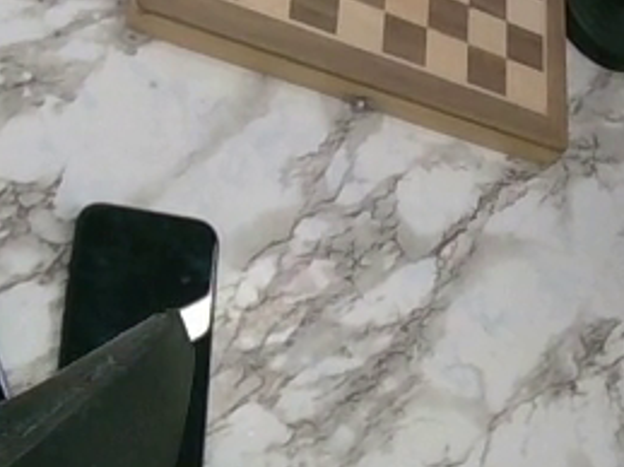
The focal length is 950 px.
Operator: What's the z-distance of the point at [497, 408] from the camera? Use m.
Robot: 0.553 m
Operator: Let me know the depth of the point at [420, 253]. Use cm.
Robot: 56.8 cm
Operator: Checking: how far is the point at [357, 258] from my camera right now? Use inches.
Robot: 21.6 in
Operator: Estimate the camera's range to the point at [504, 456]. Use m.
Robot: 0.544 m
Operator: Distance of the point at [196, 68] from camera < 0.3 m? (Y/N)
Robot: N
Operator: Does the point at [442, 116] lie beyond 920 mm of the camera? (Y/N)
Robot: N
